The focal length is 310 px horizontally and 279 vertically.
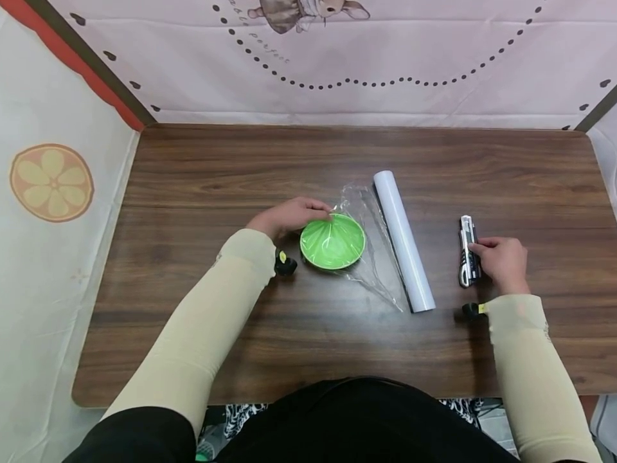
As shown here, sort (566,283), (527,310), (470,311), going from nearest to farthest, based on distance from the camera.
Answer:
(527,310) < (470,311) < (566,283)

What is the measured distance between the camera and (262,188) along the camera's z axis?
654 mm

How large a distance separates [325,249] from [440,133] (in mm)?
397

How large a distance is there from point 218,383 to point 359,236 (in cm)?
35.5

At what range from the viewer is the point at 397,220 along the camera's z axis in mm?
569

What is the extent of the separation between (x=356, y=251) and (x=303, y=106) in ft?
1.159

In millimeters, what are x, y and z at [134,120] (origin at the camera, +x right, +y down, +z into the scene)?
(-349, -254, 719)

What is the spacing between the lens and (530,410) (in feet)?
1.103

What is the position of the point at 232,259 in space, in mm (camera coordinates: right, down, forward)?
(-101, 43, 455)

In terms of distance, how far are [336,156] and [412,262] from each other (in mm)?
295

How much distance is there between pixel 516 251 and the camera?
0.456 meters

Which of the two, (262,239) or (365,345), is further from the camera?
(365,345)

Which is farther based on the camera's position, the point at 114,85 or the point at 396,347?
the point at 114,85

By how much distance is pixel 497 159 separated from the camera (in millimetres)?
616

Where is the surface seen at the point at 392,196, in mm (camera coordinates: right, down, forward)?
(160, -75, 584)

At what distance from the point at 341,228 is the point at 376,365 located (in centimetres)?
26.5

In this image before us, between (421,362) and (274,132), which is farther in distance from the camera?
(274,132)

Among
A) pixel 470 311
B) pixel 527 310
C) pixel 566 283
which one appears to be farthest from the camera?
pixel 566 283

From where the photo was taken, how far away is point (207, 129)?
73.1 cm

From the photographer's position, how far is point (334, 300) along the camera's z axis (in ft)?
1.851

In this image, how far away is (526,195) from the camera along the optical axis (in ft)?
1.895

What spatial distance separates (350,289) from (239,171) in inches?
13.92

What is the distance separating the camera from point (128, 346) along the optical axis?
0.588 metres
